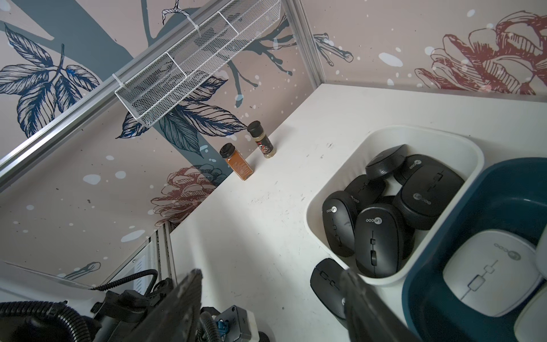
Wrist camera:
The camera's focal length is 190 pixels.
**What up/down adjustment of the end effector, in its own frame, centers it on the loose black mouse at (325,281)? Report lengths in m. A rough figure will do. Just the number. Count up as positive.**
-0.18

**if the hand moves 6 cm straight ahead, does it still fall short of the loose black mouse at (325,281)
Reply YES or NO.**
YES

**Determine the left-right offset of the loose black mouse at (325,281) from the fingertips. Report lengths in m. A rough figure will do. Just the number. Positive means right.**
0.08

